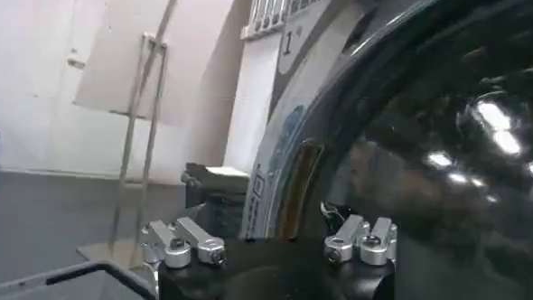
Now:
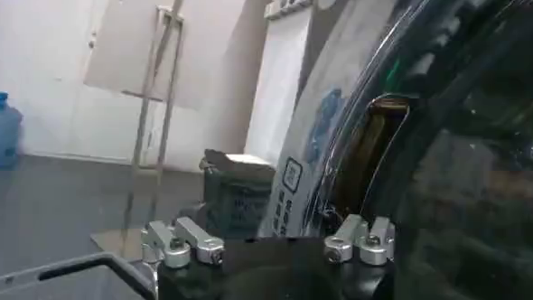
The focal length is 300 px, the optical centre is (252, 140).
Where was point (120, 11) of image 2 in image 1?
[108, 38]
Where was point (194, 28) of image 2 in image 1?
[176, 51]
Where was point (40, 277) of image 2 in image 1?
[47, 282]
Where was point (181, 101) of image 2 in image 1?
[164, 118]
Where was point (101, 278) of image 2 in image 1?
[101, 282]
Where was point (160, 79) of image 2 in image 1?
[145, 99]
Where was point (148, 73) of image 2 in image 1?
[134, 94]
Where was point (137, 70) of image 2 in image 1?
[124, 91]
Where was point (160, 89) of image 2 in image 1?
[145, 108]
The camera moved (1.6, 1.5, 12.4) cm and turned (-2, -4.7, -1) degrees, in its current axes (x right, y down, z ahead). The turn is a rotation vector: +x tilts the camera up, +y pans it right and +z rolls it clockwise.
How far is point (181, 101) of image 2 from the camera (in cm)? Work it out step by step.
Same point in image 1: (164, 118)
Lens distortion: small
Corrected for the turn = (164, 118) rotated by (2, 4.7, 1) degrees = (190, 107)
Parallax in x = 190 - 181 = 9 px, too small to triangulate
Depth ≈ 133.8 cm
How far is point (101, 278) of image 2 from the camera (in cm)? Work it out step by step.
Same point in image 1: (101, 282)
Lens distortion: small
Corrected for the turn = (101, 282) rotated by (2, 4.7, 1) degrees = (130, 262)
Parallax in x = 130 - 101 = 29 px
Pixels from centre = 130 - 252 = -122 px
Depth = (focal length × move right - pixels from centre × move ahead) / parallax = (300 × 1.6 - (-122) × 12.4) / 29 = (480 - (-1512.8)) / 29 = 1992.8 / 29 = 68.7 cm
